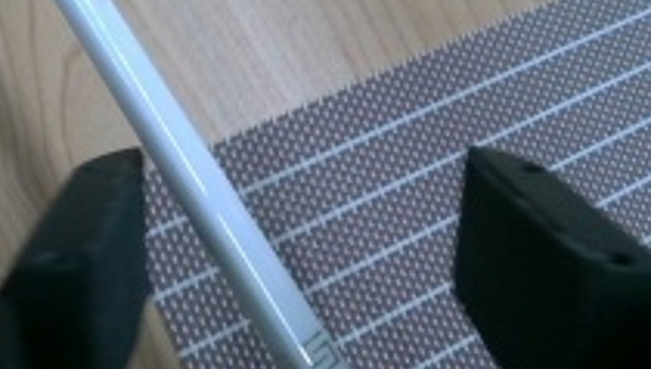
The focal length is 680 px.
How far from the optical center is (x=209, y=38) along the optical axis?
152 mm

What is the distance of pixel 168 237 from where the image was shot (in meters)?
0.141

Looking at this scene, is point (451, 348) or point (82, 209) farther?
point (451, 348)

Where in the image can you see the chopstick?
(178, 153)

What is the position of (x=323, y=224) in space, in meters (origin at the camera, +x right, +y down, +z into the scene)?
(-0.001, 0.009, 0.152)

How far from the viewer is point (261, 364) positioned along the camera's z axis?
0.142 metres

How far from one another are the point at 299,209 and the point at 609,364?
83 mm

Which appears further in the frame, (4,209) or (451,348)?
(451,348)

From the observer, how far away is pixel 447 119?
6.51 inches

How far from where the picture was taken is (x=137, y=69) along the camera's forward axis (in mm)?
82

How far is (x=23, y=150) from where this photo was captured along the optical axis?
0.445 feet

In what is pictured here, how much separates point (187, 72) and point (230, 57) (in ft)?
0.035

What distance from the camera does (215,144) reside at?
148 millimetres

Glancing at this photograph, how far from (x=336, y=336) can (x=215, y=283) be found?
2.9 centimetres

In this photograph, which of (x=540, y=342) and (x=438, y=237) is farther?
(x=438, y=237)

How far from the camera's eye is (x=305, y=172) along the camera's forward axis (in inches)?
6.01

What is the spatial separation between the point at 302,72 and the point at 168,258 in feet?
0.173

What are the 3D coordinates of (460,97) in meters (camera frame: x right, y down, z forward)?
(0.032, -0.021, 0.167)
